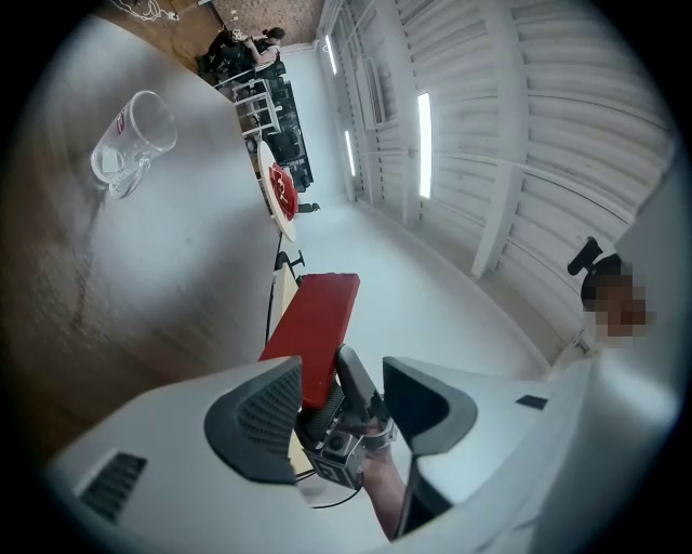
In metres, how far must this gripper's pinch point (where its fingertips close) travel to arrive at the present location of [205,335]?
0.314

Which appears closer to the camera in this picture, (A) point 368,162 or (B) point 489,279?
(B) point 489,279

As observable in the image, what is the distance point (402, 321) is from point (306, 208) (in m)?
3.069

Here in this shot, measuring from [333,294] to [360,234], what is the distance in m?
3.483

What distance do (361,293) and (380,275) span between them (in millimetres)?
451

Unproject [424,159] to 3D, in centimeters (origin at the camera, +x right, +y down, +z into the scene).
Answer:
(100.5, -140.8, 163.7)

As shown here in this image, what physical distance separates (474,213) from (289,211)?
7.884 ft

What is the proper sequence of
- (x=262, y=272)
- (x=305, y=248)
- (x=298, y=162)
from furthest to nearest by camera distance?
(x=298, y=162), (x=305, y=248), (x=262, y=272)

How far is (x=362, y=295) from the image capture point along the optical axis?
218.2 centimetres

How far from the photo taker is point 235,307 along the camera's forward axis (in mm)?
380

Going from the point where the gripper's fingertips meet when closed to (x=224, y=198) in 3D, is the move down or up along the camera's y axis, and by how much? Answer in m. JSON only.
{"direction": "up", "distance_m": 0.298}

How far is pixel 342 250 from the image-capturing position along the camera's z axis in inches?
125.07

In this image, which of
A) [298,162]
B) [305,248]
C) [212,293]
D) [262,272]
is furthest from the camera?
[298,162]

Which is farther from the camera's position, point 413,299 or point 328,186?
point 328,186

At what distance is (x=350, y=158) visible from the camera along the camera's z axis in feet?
14.079

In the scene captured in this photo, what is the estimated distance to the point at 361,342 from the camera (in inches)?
65.85

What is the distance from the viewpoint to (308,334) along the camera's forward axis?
21.0cm

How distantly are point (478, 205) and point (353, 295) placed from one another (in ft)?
8.341

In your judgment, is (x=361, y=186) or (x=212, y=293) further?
(x=361, y=186)

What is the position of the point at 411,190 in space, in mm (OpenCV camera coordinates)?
(1314, -1590, 2780)

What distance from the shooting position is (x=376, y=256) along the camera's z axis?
280.6 centimetres

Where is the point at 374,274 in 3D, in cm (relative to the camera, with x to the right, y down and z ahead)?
(49.5, -0.2, 247.6)

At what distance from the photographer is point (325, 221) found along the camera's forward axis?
15.060 ft

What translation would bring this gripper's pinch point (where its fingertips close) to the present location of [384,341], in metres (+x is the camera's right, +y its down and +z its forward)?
(0.436, 0.655, 1.519)

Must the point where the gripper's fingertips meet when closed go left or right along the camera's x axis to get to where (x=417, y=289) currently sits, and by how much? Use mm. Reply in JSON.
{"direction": "right", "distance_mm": 1009}

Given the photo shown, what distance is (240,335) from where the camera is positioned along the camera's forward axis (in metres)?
0.366

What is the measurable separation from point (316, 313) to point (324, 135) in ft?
19.464
